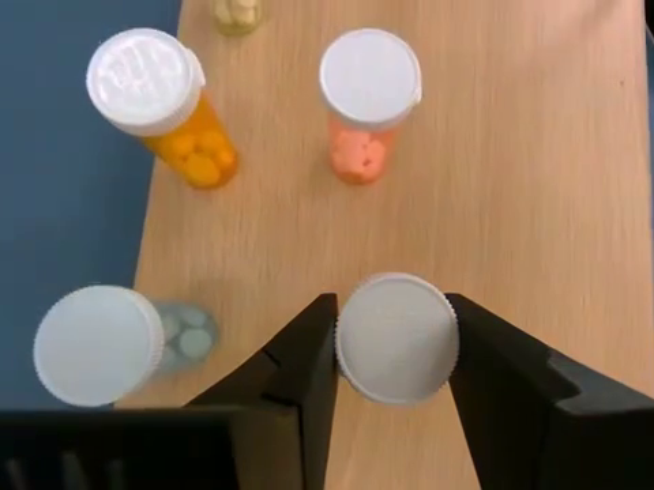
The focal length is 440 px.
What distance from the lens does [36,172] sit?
0.732 ft

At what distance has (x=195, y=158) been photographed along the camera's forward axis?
0.14 meters

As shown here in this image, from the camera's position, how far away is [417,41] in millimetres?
187

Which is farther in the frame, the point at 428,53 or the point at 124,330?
the point at 428,53

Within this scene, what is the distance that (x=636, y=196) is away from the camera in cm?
17.3

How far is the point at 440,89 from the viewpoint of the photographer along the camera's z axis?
18.3 cm

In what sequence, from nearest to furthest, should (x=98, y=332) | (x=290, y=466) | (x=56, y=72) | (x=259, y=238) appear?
(x=290, y=466)
(x=98, y=332)
(x=259, y=238)
(x=56, y=72)

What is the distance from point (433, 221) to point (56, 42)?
0.21 meters

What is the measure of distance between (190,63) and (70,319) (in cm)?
6.8

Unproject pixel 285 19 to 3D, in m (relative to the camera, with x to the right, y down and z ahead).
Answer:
(-0.017, -0.095, 0.187)

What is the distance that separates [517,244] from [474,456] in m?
0.10

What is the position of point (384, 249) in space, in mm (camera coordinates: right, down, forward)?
(23, 2, 171)

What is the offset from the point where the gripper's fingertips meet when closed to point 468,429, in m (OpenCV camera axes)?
(0.013, 0.019, -0.018)

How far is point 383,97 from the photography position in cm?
11.8

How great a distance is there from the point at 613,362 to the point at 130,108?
18.4 cm

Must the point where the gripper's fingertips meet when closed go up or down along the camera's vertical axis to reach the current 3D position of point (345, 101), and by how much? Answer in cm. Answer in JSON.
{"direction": "up", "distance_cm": 5.8}

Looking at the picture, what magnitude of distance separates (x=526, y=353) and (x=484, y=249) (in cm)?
10.5

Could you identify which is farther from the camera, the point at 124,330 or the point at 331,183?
the point at 331,183

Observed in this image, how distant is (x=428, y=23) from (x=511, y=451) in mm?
176

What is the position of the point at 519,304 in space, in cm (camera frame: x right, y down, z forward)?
(7.5, 2.3, 16.7)

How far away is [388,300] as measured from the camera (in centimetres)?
9.1

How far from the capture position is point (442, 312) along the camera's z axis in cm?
9.1

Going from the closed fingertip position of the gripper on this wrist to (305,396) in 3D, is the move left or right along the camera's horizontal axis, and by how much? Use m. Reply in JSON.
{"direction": "left", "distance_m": 0.020}

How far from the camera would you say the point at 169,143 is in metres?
0.12

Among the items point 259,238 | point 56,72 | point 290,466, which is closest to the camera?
point 290,466

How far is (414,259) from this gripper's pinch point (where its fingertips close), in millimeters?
66

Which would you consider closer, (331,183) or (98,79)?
(98,79)
